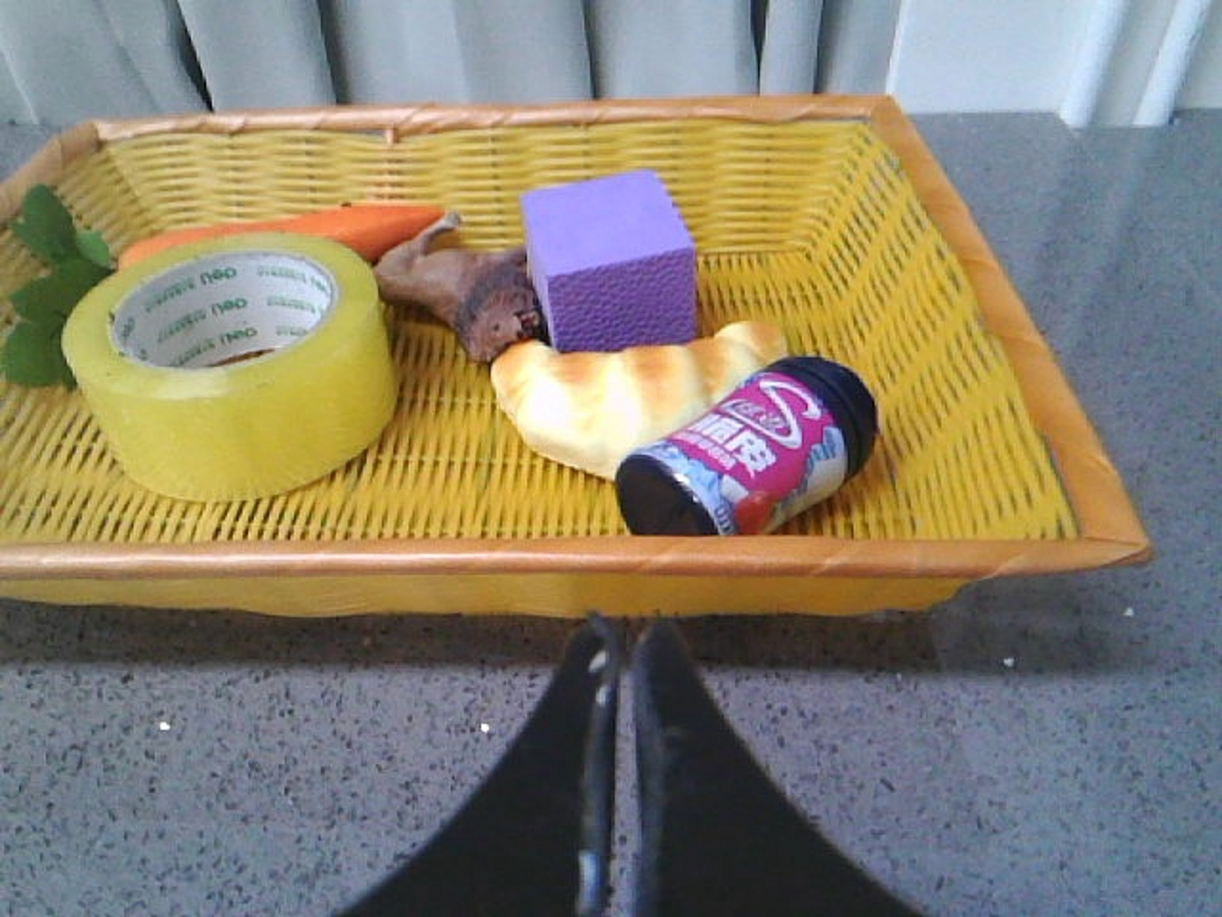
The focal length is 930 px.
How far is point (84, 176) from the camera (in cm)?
43.7
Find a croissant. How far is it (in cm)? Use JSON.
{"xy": [583, 409], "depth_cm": 32.9}
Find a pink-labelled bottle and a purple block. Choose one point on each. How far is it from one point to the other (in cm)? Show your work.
Pink-labelled bottle: at (791, 434), depth ≈ 29.2 cm
Purple block: at (608, 239), depth ≈ 36.2 cm
Gap in the image plane ≈ 9.6 cm
Depth gap = 36.2 - 29.2 = 7.0 cm
Total distance = √(gap in the image plane² + depth gap²) = √(9.6² + 7.0²) = 11.9 cm
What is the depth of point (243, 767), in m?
0.274
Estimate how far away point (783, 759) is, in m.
0.273
